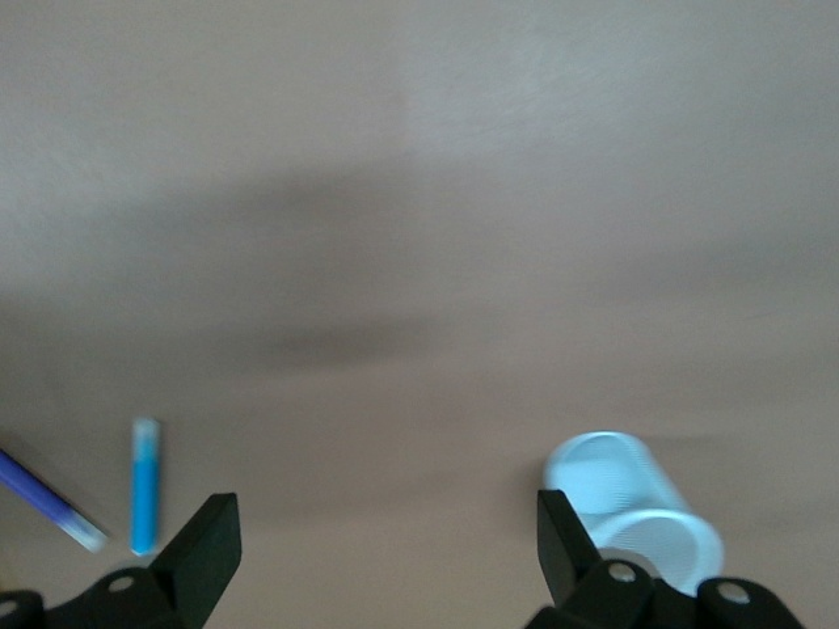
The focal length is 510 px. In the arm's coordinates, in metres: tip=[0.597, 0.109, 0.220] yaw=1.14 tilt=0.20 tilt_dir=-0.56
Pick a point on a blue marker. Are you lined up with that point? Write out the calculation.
Blue marker: pixel (147, 429)
Going straight down, the gripper lands at: (412, 303)
Offset right in the image ≈ -0.217 m
Offset up in the image ≈ -0.103 m
Image right, in the arm's axes = (cos(yaw), sin(yaw)) = (cos(1.14), sin(1.14)) = (0.418, 0.909)
Image up, in the arm's axes = (-sin(yaw), cos(yaw)) = (-0.909, 0.418)
Move = offset right * image right + offset up * image up = -0.217 * (0.418, 0.909) + (-0.103) * (-0.909, 0.418) = (0.003, -0.240) m
Goal = tip + move = (0.597, 0.109) + (0.003, -0.240) = (0.600, -0.131) m
Distance to move = sqrt(0.003^2 + (-0.240)^2) = 0.240 m
Lined up (within 0.02 m)? 0.240 >= 0.02, so no
